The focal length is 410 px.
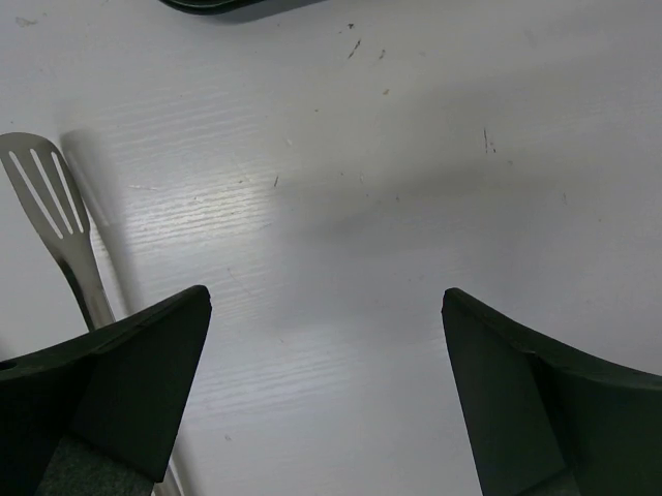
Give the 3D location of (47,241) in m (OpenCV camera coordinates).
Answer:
(-0.144, -0.002, 0.197)

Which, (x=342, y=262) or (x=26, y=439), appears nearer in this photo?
(x=26, y=439)

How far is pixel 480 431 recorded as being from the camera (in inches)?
4.31

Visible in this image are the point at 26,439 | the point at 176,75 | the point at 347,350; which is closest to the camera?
the point at 26,439

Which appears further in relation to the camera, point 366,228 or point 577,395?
point 366,228

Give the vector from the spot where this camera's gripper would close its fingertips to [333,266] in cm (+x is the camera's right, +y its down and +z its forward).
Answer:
(0.2, -0.7, 8.1)

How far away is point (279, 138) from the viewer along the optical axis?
0.715 ft

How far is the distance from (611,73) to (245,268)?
0.737 ft

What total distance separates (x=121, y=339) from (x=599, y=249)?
0.242 meters

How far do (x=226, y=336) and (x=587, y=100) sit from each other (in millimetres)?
240

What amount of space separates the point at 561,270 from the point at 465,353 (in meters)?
0.142

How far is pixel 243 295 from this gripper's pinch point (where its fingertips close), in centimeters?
9.8

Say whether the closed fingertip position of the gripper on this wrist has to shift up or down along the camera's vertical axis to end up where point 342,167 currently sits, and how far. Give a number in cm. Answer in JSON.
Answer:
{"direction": "up", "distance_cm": 6.1}

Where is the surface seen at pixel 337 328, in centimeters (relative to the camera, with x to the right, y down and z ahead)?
(-0.1, 4.8, 23.7)

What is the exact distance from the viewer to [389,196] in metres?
0.224

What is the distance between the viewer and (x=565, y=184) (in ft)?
0.733

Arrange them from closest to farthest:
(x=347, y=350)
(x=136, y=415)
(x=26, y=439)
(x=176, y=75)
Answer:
1. (x=26, y=439)
2. (x=136, y=415)
3. (x=176, y=75)
4. (x=347, y=350)

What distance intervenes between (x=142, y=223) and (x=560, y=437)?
0.721 feet

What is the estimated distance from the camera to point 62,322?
9.25 inches

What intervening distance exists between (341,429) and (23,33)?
0.280m

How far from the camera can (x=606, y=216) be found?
8.92 inches

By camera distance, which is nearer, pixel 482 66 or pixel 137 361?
pixel 137 361

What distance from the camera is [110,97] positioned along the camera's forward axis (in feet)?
0.701

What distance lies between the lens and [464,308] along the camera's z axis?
0.124 meters

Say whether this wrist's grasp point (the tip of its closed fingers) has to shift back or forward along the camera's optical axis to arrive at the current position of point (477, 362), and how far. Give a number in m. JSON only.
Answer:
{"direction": "back", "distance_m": 0.037}

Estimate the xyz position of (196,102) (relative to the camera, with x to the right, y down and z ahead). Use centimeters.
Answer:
(-7.7, -7.6, 21.5)

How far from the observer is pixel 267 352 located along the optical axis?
0.239m
